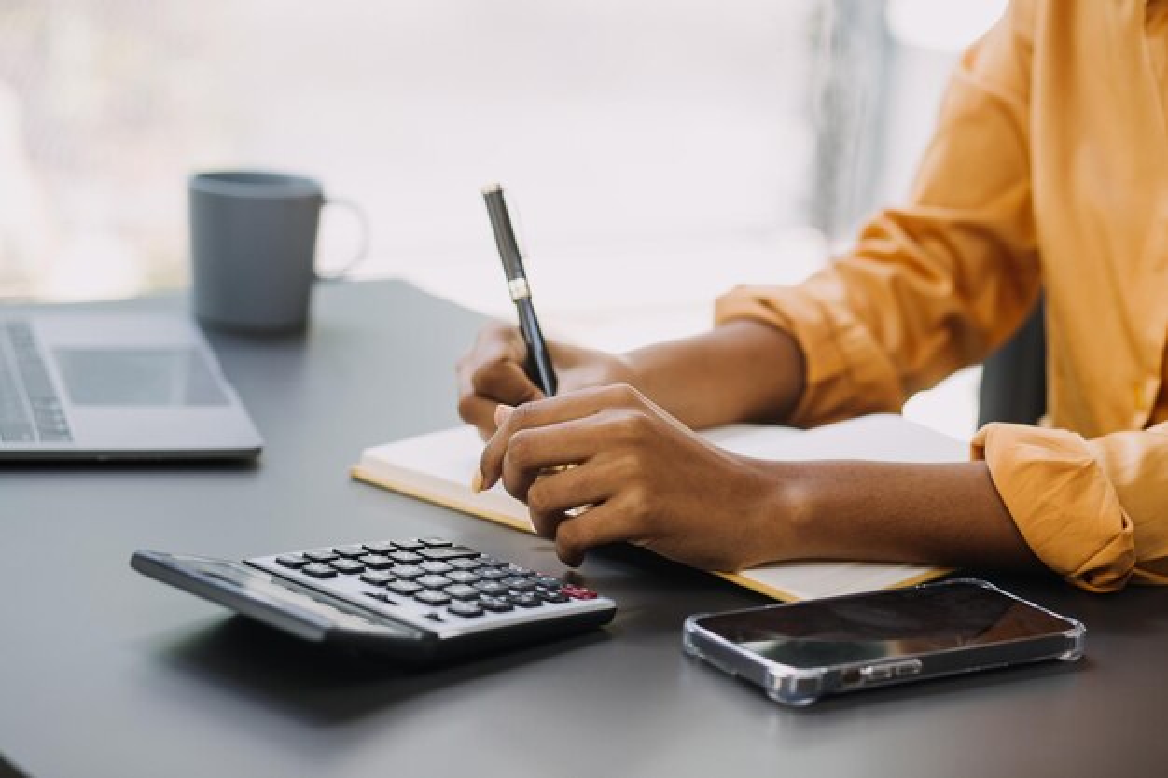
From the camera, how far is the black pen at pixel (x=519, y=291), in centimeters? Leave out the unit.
119.1
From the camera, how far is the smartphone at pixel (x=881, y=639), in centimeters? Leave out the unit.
95.4
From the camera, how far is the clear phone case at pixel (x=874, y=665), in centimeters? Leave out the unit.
93.2
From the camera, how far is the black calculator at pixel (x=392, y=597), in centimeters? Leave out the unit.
95.4
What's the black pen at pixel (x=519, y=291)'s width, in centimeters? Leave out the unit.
0.9
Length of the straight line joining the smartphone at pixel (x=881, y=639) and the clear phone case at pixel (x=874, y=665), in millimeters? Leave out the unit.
24
